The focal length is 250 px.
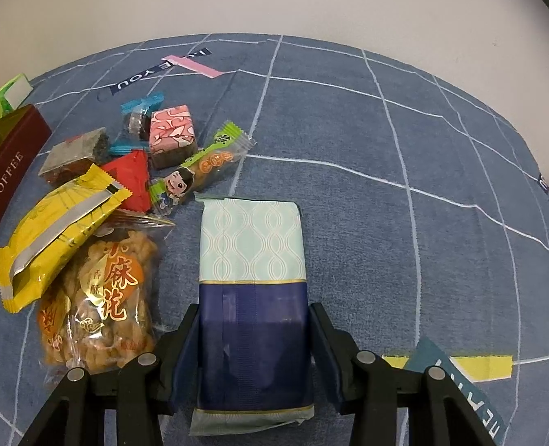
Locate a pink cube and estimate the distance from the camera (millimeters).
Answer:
[172,132], 156 millimeters

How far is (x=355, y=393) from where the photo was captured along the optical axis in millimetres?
59

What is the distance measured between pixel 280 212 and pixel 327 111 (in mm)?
131

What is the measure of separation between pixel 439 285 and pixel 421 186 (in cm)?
8.0

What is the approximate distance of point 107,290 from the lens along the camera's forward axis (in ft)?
0.314

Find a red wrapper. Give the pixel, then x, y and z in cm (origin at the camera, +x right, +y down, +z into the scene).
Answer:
[129, 177], at (-9.6, -3.2, 14.7)

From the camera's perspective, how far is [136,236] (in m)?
0.120

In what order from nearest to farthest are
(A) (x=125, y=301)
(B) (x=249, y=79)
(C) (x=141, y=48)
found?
(A) (x=125, y=301) < (B) (x=249, y=79) < (C) (x=141, y=48)

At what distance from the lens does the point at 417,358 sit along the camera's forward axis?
11.1 cm

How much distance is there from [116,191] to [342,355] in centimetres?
13.5

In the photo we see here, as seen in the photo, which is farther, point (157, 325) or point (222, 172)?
point (222, 172)

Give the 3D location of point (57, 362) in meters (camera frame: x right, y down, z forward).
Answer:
(-0.121, 0.075, 0.083)

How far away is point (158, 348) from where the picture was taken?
75mm

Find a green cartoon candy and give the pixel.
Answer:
(211, 161)

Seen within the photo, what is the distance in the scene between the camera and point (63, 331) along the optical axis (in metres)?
0.087

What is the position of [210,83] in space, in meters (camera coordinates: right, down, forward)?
(-0.064, -0.149, 0.230)

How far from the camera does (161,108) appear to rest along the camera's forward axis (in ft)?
0.681

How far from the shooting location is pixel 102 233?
4.45 inches

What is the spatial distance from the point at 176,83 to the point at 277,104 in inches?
4.74

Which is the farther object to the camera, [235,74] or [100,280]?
[235,74]
